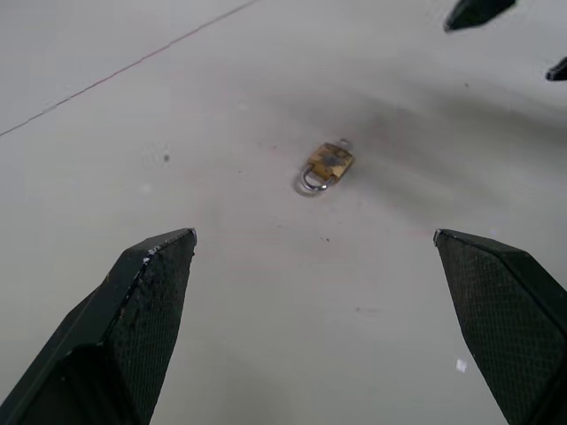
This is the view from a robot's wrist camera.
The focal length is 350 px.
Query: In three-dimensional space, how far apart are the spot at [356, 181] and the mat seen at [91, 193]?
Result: I can't spot any mat.
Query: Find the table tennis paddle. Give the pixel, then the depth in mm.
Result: The camera can't see the table tennis paddle from here.
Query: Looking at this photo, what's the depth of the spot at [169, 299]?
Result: The camera is separated from the spot at [169, 299] by 81 mm.
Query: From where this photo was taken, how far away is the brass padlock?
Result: In camera coordinates, the brass padlock has a depth of 223 mm.
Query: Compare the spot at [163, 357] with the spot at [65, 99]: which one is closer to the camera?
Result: Of the spot at [163, 357] and the spot at [65, 99], the shallower in depth is the spot at [163, 357].
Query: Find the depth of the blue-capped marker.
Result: I don't see any blue-capped marker in this image.
